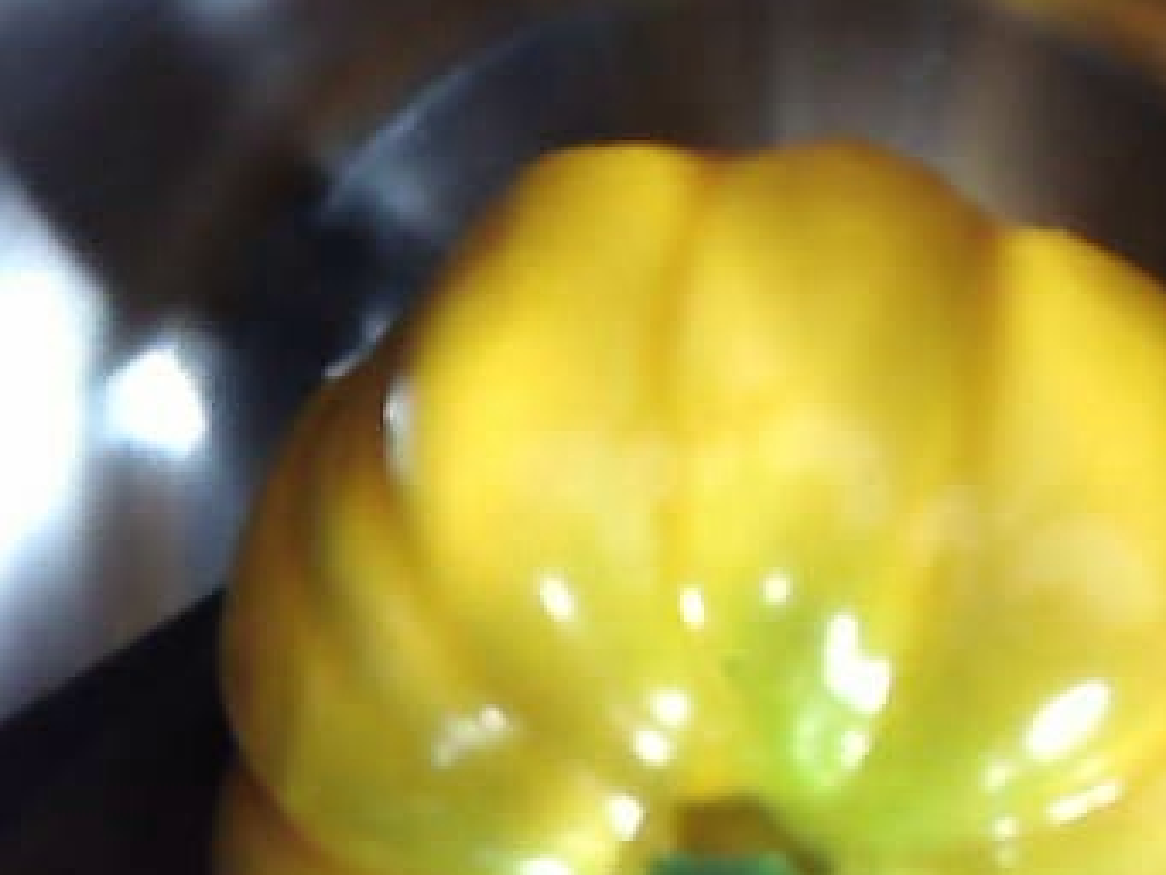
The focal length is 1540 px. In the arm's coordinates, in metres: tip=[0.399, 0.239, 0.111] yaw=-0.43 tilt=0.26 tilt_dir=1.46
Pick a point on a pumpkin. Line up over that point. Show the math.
Pumpkin: at (815, 620)
Spot straight below the gripper: (799, 604)
Error right in the image: about 0.004 m
Error up in the image: about 0.018 m
Image right, in the arm's axes = (cos(yaw), sin(yaw)) = (cos(-0.43), sin(-0.43)) = (0.909, -0.417)
Image up, in the arm's axes = (-sin(yaw), cos(yaw)) = (0.417, 0.909)
Move = error right * image right + error up * image up = 0.004 * (0.909, -0.417) + 0.018 * (0.417, 0.909) = (0.011, 0.015) m
Goal = tip + move = (0.399, 0.239) + (0.011, 0.015) = (0.410, 0.254) m
Length of the move = sqrt(0.011^2 + 0.015^2) = 0.019 m
Lined up to begin with (within 0.02 m)? 0.019 < 0.02, so yes
